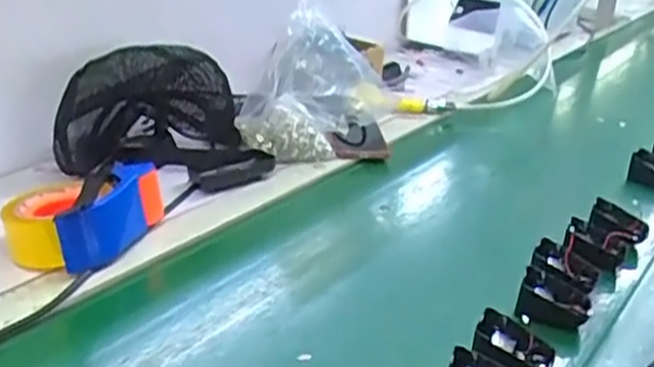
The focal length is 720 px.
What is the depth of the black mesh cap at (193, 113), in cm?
91.0
